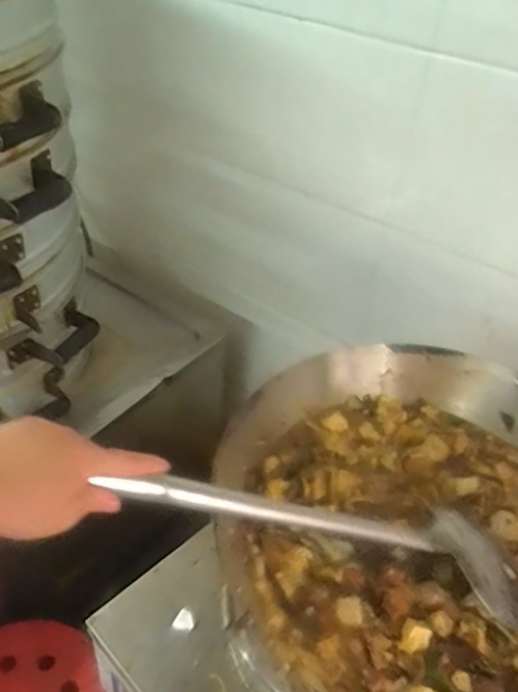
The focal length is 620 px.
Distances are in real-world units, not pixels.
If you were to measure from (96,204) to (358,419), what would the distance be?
1078 mm

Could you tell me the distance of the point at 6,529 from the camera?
1.423ft

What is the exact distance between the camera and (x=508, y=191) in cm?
102.4

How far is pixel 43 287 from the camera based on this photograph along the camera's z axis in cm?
102.4

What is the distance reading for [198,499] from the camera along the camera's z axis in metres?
0.54

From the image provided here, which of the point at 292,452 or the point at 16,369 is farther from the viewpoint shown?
the point at 16,369

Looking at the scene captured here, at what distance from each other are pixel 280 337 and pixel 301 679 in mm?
932

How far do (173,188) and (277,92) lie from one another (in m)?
0.37

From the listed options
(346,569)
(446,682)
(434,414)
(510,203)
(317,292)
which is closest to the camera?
(446,682)

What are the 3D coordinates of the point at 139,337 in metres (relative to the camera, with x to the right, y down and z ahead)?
(-0.273, -0.020, 1.402)

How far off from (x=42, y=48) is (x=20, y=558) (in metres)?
0.83

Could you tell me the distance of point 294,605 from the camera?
0.60 meters

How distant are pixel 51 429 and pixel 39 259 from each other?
603 millimetres

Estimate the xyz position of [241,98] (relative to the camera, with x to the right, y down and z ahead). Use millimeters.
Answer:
(-37, -514, 1281)

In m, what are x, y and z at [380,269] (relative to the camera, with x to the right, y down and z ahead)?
(0.243, -0.154, 1.265)

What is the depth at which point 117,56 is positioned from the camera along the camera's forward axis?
1.36 meters

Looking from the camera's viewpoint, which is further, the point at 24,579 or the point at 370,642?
the point at 24,579

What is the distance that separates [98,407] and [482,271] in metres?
0.75

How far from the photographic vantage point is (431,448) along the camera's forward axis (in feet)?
2.58

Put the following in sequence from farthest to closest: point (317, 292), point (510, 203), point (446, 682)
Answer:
point (317, 292) → point (510, 203) → point (446, 682)

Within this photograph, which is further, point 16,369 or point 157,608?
point 16,369

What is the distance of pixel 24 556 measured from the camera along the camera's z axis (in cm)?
105.5

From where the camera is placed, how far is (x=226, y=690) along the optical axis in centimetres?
69.3
